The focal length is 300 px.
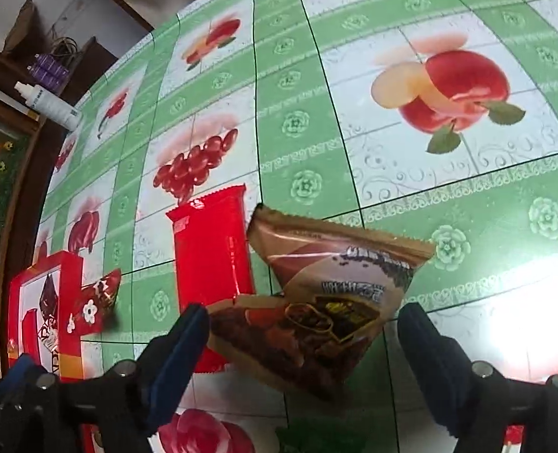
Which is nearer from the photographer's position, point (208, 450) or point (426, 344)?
point (426, 344)

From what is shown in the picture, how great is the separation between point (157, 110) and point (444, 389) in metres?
0.355

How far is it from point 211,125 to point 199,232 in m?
0.106

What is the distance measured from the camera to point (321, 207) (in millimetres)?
170

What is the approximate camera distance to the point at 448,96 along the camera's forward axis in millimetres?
150

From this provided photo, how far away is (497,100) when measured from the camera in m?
0.133

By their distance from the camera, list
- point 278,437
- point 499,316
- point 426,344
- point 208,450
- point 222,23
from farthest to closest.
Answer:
point 222,23
point 208,450
point 278,437
point 499,316
point 426,344

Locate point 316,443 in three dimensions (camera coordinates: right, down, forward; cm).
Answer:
(1.6, 10.7, 12.0)

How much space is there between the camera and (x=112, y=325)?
0.776 feet

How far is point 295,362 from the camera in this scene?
0.126 meters

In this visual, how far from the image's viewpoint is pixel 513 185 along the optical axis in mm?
119

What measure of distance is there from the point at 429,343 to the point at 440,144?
0.113 m

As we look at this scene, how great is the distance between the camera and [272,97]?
0.218 meters

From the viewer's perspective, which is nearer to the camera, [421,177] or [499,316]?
[499,316]

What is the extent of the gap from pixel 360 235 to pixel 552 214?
0.338ft

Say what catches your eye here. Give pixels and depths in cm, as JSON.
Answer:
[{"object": "red bar", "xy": [210, 243], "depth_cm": 18.2}, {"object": "tray", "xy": [73, 281], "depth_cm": 28.0}]

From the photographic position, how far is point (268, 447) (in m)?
0.140

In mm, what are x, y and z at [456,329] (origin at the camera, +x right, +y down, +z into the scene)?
(81, 48, 116)
